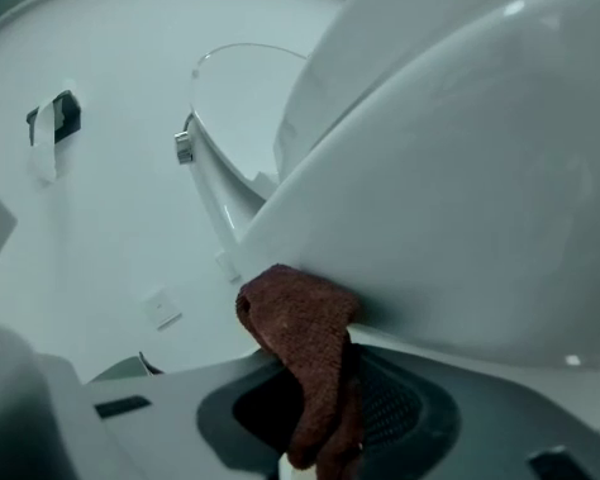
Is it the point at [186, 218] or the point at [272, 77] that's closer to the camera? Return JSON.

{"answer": "point at [272, 77]"}

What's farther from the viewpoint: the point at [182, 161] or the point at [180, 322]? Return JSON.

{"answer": "point at [180, 322]"}

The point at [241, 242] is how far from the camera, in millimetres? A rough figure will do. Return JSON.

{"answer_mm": 189}

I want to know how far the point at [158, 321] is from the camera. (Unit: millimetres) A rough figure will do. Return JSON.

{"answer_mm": 459}

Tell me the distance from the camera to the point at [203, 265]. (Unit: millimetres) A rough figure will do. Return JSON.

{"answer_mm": 534}

